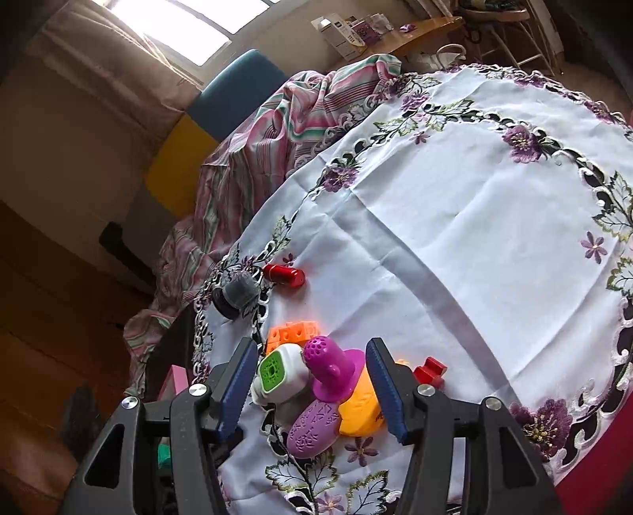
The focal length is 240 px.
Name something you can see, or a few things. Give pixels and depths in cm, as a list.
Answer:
- striped blanket (257,159): 51.5 cm

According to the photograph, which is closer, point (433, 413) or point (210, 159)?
point (433, 413)

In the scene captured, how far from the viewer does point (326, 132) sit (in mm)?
430

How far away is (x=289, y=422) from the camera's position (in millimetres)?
221

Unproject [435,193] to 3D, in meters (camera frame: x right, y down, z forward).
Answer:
(0.137, -0.092, 0.231)

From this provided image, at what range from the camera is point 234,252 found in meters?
0.488

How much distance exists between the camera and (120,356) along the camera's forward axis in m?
1.063

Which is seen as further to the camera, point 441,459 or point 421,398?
point 421,398

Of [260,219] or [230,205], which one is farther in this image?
[230,205]

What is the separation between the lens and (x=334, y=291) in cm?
27.3

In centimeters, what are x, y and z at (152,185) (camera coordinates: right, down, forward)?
(-71.5, -41.2, 87.3)

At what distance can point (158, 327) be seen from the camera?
757mm

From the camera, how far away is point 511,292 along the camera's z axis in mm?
140

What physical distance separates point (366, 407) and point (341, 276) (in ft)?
0.500

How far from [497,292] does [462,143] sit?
202 millimetres

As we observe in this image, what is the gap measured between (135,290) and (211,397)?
1.861 meters

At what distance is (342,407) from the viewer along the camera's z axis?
17.2cm

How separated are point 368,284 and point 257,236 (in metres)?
0.283
